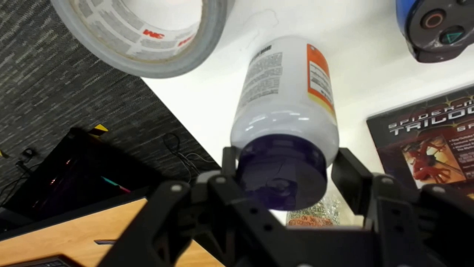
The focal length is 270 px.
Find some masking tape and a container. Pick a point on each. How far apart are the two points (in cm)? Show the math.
Masking tape: at (148, 70), depth: about 18.3 cm
Container: at (289, 85), depth: about 15.2 cm
Difference in the image plane: about 9.0 cm
Depth difference = 18.3 - 15.2 = 3.1 cm
Distance = sqrt(difference in the image plane^2 + depth difference^2) = sqrt(9.0^2 + 3.1^2) = 9.5 cm
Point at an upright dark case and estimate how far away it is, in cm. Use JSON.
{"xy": [407, 141], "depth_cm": 21.0}
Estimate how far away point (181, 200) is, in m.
0.106
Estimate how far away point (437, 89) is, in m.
0.213
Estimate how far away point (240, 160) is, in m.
0.143
